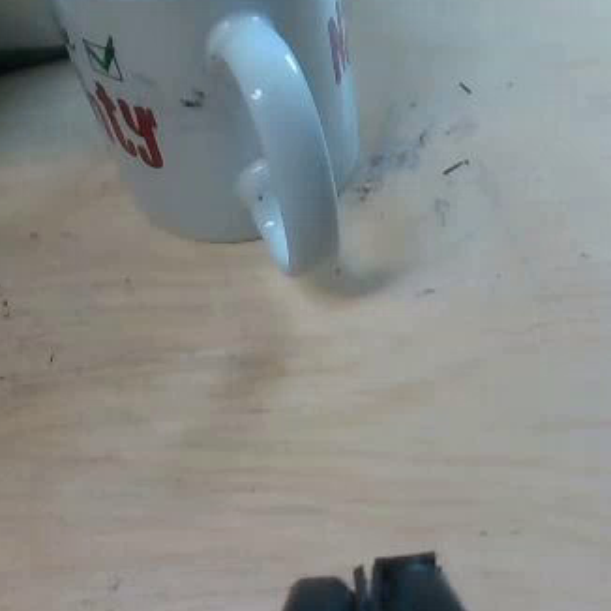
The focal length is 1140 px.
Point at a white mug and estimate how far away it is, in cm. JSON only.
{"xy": [199, 89], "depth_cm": 31.1}
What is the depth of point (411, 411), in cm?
32.7
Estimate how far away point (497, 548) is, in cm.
30.0
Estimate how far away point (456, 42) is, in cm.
41.1
